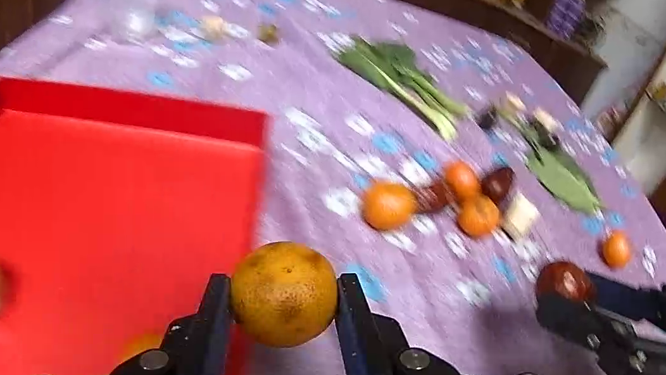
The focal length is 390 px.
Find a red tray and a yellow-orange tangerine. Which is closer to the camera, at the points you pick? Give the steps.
Red tray: at (134, 124), depth: about 27.9 cm
Yellow-orange tangerine: at (284, 293), depth: about 9.9 cm
Depths: 9.9 < 27.9
Answer: yellow-orange tangerine
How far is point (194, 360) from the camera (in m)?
0.08
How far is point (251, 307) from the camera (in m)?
0.10
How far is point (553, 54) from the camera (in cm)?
125.7
